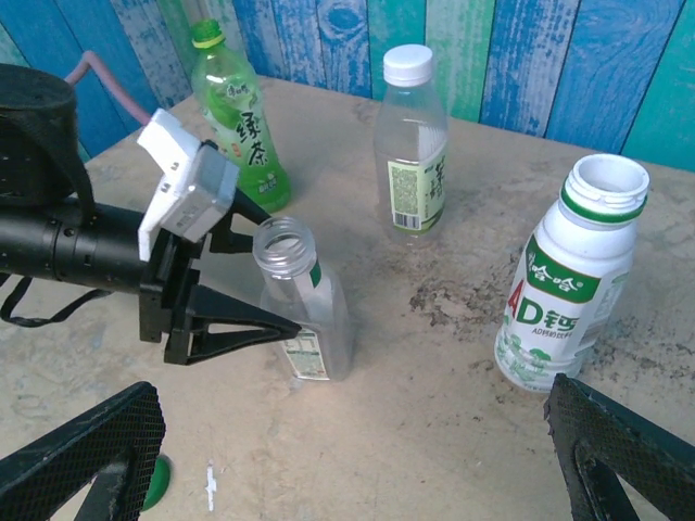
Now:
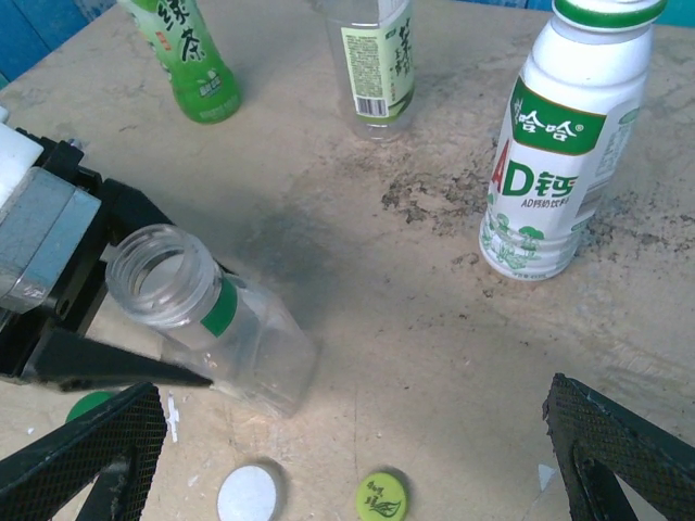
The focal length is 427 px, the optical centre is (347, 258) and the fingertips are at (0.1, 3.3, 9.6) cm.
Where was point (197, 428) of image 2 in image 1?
[231, 499]
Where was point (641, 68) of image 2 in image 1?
[627, 248]
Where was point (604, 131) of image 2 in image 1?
[599, 288]
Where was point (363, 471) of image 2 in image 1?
out of view
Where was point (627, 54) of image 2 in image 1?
[615, 238]
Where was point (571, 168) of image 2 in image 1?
[574, 312]
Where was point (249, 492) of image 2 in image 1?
out of view
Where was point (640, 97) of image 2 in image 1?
[628, 265]
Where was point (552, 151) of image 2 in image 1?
[558, 297]
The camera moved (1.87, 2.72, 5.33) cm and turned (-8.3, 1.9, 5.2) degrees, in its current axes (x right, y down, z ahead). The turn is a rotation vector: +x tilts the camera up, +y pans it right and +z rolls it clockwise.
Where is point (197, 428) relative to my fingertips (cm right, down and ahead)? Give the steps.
In image 1: (231, 499)
Lens distortion: small
Corrected for the turn = (231, 499) rotated by (8.3, -1.9, -5.2) degrees = (243, 434)
Parallax in x = 243 − 197 = 46 px
Pixels from centre = 243 − 347 = -104 px
Depth = (focal length × move right − pixels from centre × move ahead) ÷ parallax = (427 × 1.87 − (-104) × 5.33) ÷ 46 = (798.49 − (-554.32)) ÷ 46 = 1352.81 ÷ 46 = 29.4 cm
Right of the camera ≈ -10.4 cm
Down from the camera ≈ 11.8 cm
From the fingertips = (right, down, depth) − fingertips = (-10.4, 11.8, 29.4) − (0.1, 3.3, 9.6) = (-10.5, 8.5, 19.8) cm
Between the fingers? no
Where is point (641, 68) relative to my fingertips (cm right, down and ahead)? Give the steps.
In image 1: (627, 248)
Lens distortion: small
Corrected for the turn = (627, 248) rotated by (8.3, -1.9, -5.2) degrees = (607, 162)
Parallax in y = 162 − 68 = 94 px
Pixels from centre = 162 − 258 = -96 px
Depth = (focal length × move down − pixels from centre × move ahead) ÷ parallax = (427 × 2.72 − (-96) × 5.33) ÷ 94 = (1161.44 − (-511.68)) ÷ 94 = 1673.12 ÷ 94 = 17.8 cm
Right of the camera ≈ 12.4 cm
Down from the camera ≈ -8.0 cm
From the fingertips = (right, down, depth) − fingertips = (12.4, -8.0, 17.8) − (0.1, 3.3, 9.6) = (12.3, -11.3, 8.2) cm
Between the fingers? no
